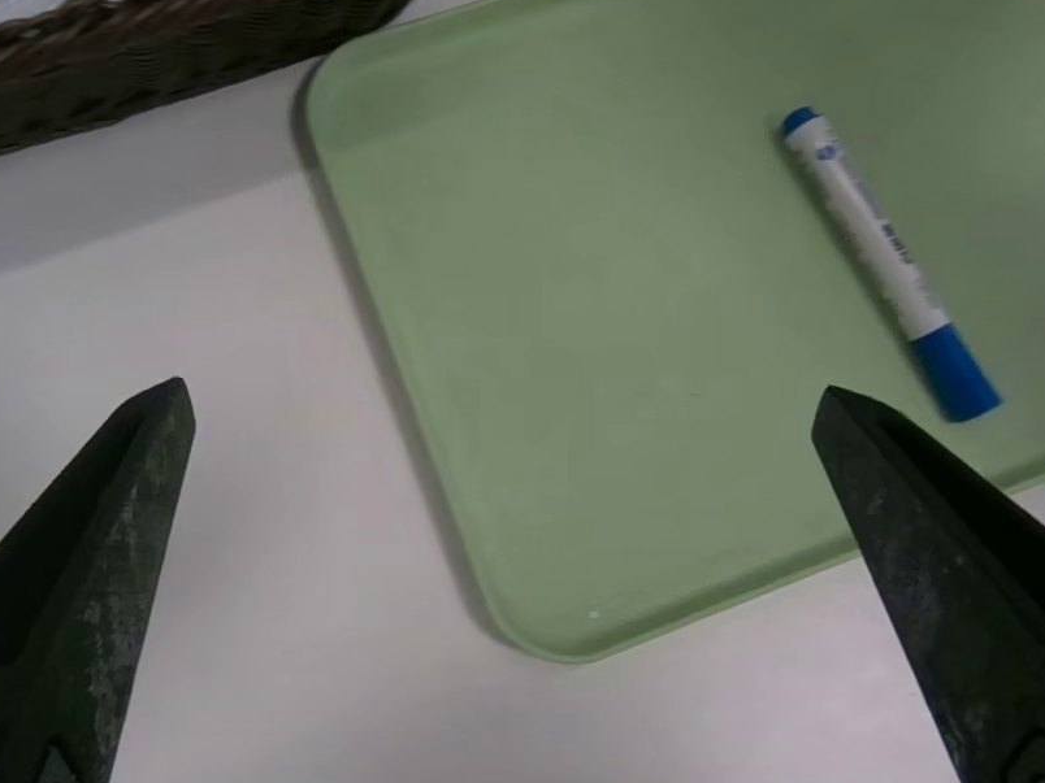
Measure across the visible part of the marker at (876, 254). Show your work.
Real size ≈ 14.5 cm
Edges: (789, 114), (978, 417)
Size in pixels = sqrt((978 - 789)^2 + (417 - 114)^2) = 357 px
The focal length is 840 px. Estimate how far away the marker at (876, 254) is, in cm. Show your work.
Distance = focal length * real size / size in pixels = 840 * 14.5 / 357 = 34.1 cm
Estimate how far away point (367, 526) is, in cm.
32.7
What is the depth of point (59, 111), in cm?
32.2
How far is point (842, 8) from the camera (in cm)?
37.3
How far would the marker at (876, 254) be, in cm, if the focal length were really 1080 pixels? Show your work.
Distance = focal length * real size / size in pixels = 1080 * 14.5 / 357 = 43.9 cm
